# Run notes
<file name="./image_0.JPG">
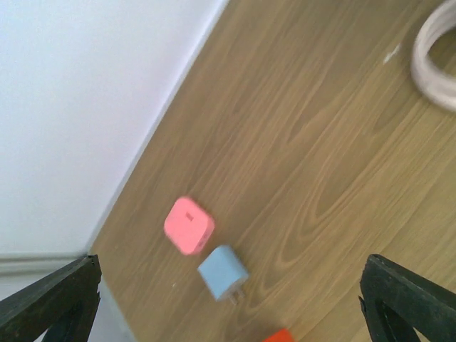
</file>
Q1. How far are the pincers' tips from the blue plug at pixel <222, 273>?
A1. 21.5cm.

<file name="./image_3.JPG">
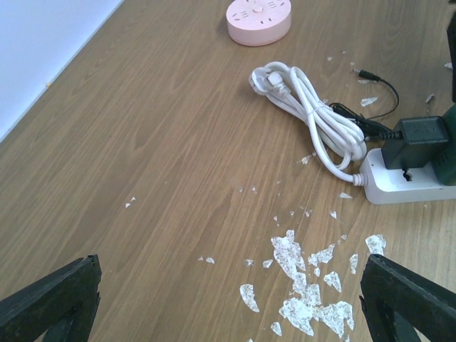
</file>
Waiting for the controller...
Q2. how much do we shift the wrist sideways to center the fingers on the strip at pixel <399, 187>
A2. 16.0cm right.

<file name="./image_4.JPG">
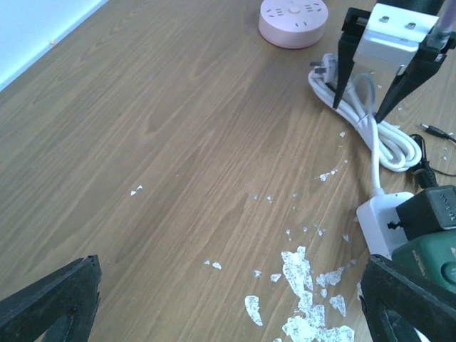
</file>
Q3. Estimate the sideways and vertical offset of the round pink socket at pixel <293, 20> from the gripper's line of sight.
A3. 9.5cm right and 10.0cm up.

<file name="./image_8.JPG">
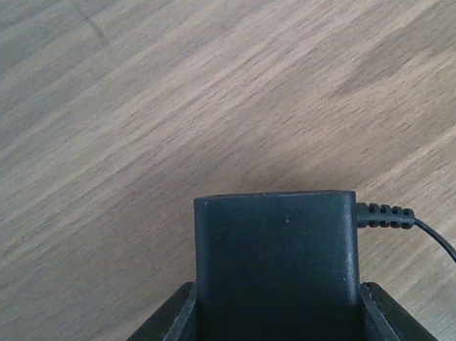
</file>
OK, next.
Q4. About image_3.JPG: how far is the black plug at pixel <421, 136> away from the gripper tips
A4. 21.6cm.

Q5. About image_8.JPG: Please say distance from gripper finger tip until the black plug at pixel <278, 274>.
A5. 1.6cm.

